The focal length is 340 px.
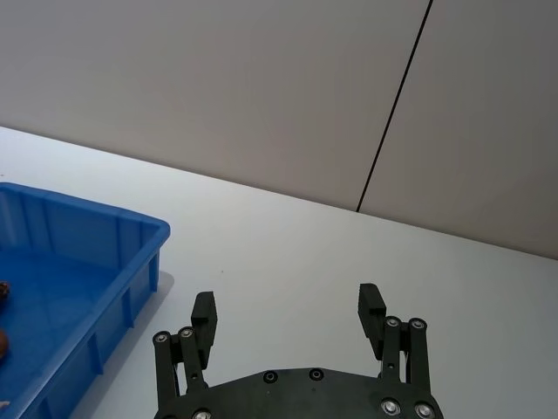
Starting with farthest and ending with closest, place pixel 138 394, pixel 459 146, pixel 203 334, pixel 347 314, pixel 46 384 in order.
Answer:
pixel 459 146 → pixel 347 314 → pixel 138 394 → pixel 46 384 → pixel 203 334

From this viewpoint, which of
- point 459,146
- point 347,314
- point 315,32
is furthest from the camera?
point 459,146

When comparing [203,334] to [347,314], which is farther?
[347,314]

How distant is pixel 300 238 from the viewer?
0.481 m

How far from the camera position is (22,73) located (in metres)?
0.550

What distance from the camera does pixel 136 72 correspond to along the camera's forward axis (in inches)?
20.60

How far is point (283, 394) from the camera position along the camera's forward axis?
108 mm

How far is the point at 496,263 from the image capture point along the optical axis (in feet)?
1.720

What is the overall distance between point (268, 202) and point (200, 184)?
113 mm

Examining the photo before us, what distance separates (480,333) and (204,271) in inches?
12.65

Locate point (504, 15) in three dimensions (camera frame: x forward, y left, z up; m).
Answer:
(0.420, -0.280, 0.240)

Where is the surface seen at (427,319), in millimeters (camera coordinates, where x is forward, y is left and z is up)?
(391, -172, -125)

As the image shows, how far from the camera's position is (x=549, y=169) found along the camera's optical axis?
0.500 m

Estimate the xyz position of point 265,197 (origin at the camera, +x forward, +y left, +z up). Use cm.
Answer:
(56.2, 1.9, 2.0)

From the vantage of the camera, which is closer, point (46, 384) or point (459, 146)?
point (46, 384)

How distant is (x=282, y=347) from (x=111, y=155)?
44.3 cm

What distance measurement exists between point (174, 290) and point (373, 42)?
0.401 meters

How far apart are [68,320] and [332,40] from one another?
0.448m

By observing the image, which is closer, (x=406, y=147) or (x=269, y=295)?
(x=269, y=295)

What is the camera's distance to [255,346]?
31.7 cm

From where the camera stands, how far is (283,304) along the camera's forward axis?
369mm

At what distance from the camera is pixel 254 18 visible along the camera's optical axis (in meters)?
0.464

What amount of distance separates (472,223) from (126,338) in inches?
21.01
